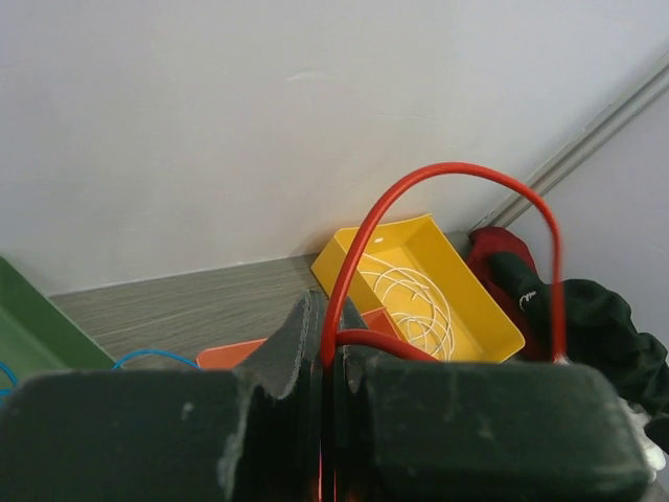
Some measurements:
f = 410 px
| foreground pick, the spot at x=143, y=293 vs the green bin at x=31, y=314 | the green bin at x=31, y=314 |
